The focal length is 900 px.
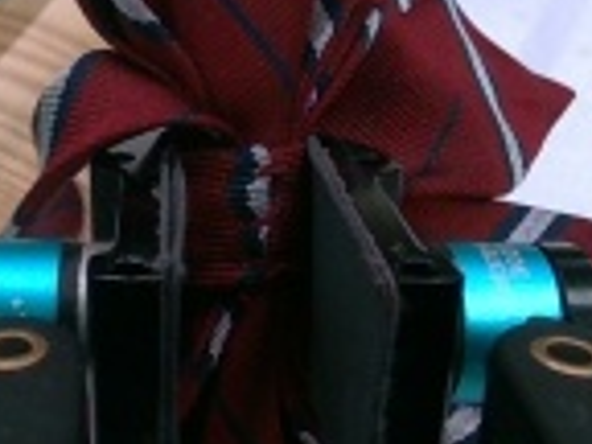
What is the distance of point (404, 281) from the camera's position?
7.3 centimetres

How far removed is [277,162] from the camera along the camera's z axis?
0.294 ft

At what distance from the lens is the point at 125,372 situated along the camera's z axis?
0.071 metres

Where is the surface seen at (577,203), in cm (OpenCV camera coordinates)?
(7.6, -0.6, 26.2)

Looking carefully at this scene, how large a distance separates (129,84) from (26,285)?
0.025 meters

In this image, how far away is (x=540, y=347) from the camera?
0.236ft

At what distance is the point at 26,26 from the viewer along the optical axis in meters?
0.264

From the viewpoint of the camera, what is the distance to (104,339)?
0.070 meters

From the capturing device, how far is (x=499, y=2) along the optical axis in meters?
0.297

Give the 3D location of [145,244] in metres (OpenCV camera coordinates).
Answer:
(-0.012, 0.002, 0.073)

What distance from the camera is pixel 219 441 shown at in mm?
87

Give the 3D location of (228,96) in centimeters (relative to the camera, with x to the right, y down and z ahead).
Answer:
(-0.7, -1.2, 8.7)

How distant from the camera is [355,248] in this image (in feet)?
0.255
